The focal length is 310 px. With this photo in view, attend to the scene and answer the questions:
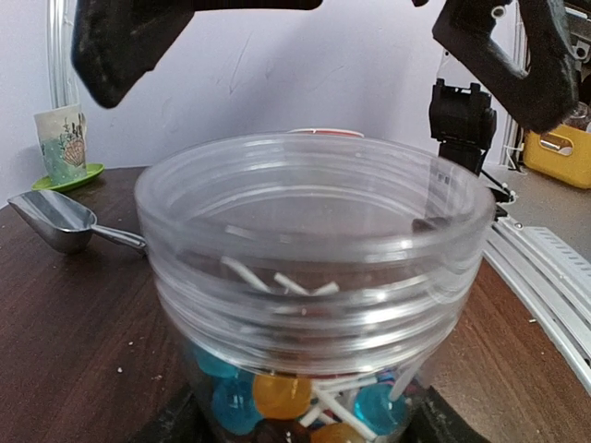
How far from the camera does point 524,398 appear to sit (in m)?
0.124

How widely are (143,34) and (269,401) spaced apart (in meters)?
0.092

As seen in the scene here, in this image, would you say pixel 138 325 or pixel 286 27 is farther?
pixel 286 27

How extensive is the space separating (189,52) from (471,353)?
63.6 cm

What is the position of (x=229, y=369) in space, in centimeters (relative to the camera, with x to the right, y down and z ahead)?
(-1.7, 3.1, 6.4)

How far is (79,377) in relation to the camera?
13.3cm

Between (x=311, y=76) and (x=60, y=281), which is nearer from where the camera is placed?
(x=60, y=281)

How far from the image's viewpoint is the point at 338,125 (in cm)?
58.6

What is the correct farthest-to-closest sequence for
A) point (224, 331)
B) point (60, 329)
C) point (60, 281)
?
point (60, 281) > point (60, 329) > point (224, 331)

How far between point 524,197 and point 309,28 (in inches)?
18.94

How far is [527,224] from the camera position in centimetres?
32.0

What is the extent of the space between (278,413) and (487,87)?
0.339 feet

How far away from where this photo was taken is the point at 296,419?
0.060m

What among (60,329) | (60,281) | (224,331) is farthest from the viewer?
(60,281)

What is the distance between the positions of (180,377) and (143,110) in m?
0.592

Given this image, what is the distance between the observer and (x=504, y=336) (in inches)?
6.64

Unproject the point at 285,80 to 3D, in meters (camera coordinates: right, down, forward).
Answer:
(-0.033, -0.285, 0.545)

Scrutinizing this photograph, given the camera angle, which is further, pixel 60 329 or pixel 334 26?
pixel 334 26

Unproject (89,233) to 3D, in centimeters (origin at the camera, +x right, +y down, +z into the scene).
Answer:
(-20.2, 0.3, 24.6)

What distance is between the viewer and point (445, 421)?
0.193 ft

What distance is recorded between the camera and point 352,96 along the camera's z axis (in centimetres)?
56.0

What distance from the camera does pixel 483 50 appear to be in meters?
0.073

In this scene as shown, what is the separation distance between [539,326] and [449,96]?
0.283 m
